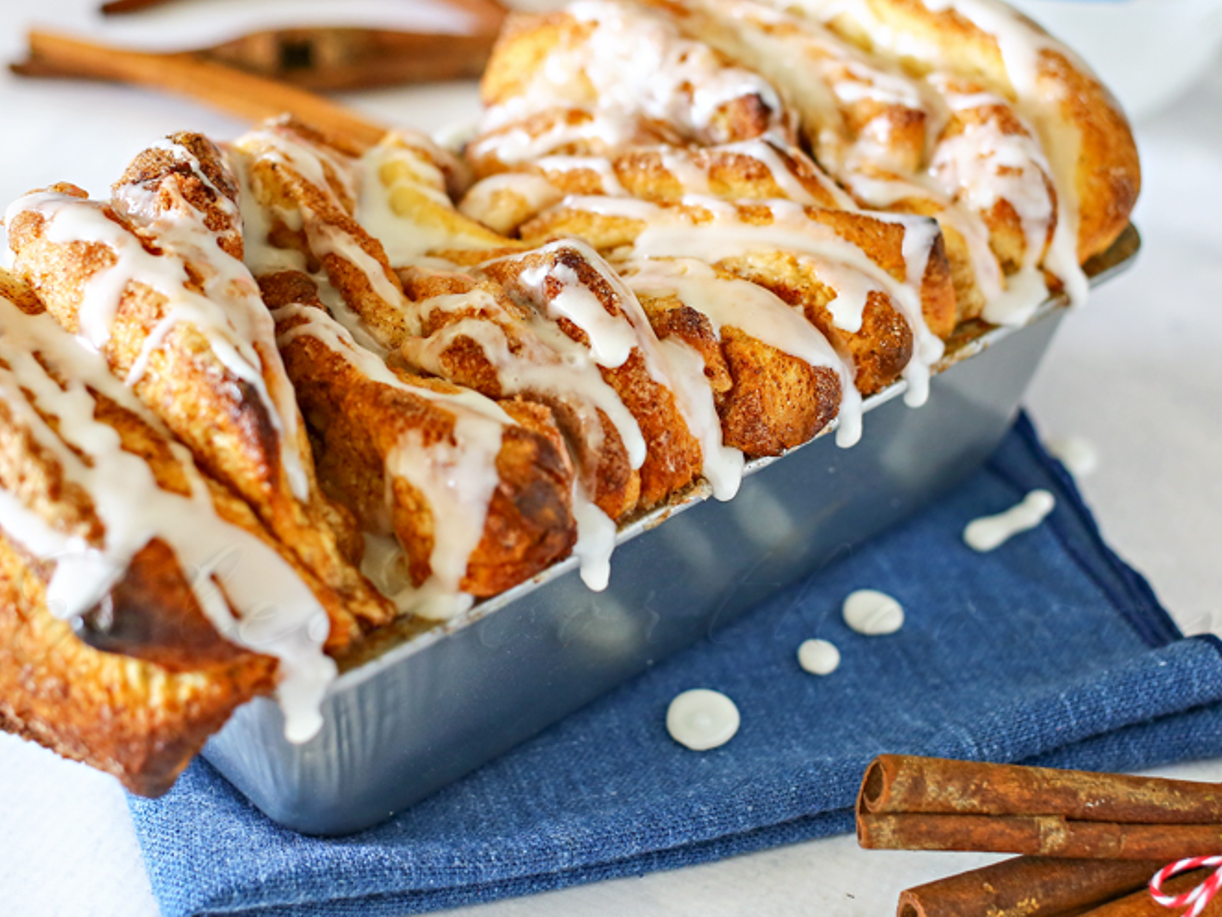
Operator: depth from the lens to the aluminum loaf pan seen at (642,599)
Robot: 0.370m
